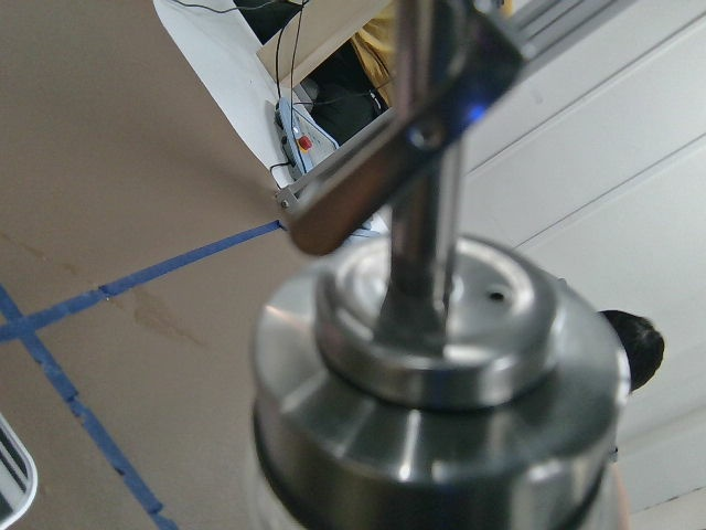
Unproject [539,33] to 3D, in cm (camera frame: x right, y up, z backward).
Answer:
(18.5, 22.9, -50.8)

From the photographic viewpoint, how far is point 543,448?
0.322 ft

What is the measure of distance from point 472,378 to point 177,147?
1.612 ft

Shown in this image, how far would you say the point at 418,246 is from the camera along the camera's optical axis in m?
0.107

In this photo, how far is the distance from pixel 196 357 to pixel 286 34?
1.018 meters

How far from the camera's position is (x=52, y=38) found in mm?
454

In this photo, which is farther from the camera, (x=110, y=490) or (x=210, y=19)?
(x=210, y=19)

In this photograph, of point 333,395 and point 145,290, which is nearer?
point 333,395

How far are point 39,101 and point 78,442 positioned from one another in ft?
0.892

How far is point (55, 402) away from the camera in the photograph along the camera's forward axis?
0.279m

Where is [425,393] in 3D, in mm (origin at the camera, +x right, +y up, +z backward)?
(14, -26, -101)

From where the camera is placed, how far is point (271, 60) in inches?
48.37

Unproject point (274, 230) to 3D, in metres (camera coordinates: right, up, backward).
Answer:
(-0.093, 0.038, -0.591)

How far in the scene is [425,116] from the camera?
0.090 m

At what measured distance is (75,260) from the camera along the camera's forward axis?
343 mm

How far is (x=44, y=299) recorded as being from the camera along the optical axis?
30.8 cm

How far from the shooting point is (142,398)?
1.070 ft

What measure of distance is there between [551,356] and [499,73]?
0.196ft

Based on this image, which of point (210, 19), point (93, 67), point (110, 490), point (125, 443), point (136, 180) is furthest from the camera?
point (210, 19)

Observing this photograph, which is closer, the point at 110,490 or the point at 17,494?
the point at 17,494

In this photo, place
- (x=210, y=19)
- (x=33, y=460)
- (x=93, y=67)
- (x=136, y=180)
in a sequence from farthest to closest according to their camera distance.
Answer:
(x=210, y=19), (x=93, y=67), (x=136, y=180), (x=33, y=460)

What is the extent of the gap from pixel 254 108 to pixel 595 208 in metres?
1.715

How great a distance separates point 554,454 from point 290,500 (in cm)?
5.4
